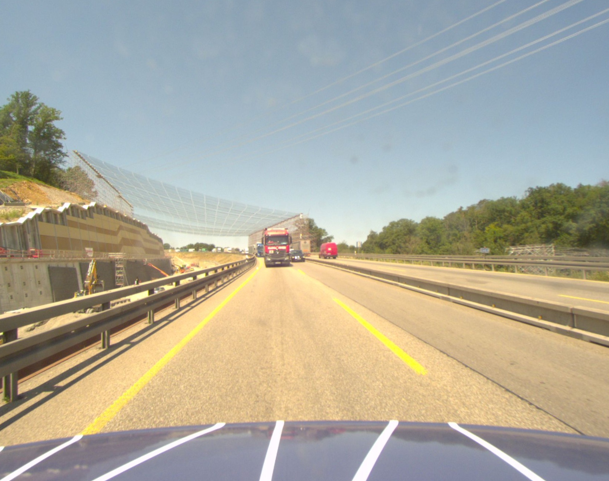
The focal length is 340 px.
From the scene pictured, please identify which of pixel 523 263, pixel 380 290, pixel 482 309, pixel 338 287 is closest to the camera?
pixel 482 309

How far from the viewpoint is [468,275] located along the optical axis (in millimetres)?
18887

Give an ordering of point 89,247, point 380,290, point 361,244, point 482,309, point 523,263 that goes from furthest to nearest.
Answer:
point 89,247 > point 361,244 > point 523,263 > point 380,290 > point 482,309

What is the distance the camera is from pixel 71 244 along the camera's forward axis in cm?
6337

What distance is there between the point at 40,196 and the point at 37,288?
134ft

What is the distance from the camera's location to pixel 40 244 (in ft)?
176

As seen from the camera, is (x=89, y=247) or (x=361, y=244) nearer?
(x=361, y=244)

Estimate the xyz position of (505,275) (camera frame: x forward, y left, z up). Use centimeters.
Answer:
(1781, -1012, -183)

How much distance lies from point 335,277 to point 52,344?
16.9 meters

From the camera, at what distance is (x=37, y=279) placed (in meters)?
46.3

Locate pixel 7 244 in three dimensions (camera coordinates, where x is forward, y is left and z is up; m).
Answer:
(46.38, 43.91, -0.61)

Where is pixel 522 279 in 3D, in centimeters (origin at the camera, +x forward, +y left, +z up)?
(1580, -971, -181)

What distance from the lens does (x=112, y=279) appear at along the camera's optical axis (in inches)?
2804

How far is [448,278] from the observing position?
17.4 metres

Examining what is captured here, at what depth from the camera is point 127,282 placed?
74.8 meters

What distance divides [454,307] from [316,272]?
49.1ft

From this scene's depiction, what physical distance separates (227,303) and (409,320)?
5.79m

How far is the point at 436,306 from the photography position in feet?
31.7

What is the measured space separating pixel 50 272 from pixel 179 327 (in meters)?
55.3

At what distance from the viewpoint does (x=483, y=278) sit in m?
16.8

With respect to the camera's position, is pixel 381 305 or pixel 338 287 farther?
pixel 338 287

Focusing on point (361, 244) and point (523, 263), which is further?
point (361, 244)

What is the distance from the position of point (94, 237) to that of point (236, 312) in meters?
81.8
